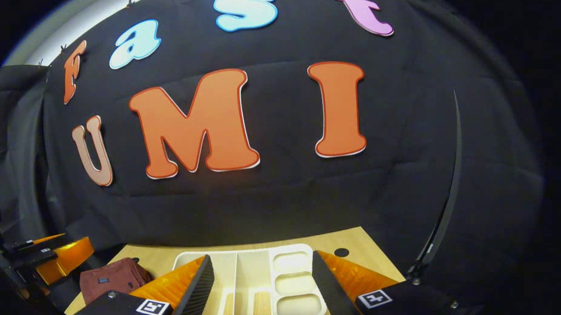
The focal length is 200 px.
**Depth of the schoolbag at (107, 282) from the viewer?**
286 millimeters.

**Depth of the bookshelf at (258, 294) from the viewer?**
417 millimeters.

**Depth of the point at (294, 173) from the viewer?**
556 millimeters.

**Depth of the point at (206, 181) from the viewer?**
531 millimeters.

